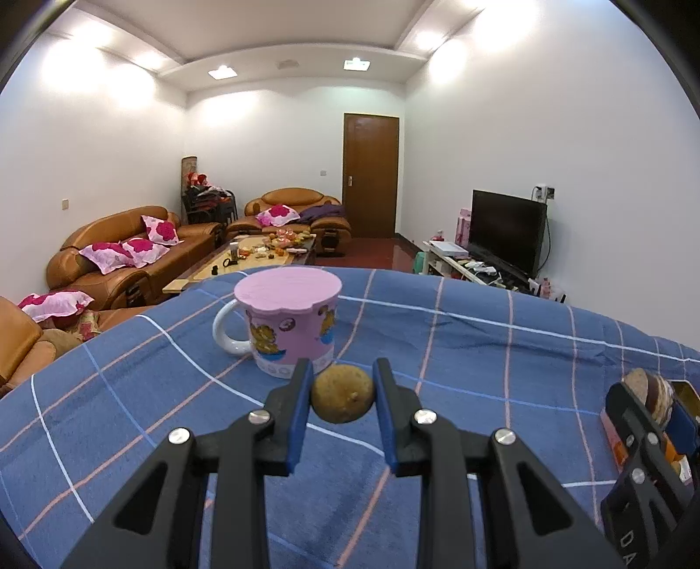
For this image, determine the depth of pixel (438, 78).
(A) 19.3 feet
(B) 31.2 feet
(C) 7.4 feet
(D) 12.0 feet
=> (C) 7.4 feet
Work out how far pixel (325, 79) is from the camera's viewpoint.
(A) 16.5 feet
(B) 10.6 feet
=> (B) 10.6 feet
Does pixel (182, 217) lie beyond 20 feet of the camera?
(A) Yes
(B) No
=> (B) No
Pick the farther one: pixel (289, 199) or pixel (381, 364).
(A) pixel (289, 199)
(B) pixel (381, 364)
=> (A) pixel (289, 199)
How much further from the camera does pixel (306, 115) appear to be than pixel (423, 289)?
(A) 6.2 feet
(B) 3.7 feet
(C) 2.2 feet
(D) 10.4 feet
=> (D) 10.4 feet
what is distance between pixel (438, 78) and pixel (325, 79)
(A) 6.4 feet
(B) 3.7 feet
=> (A) 6.4 feet
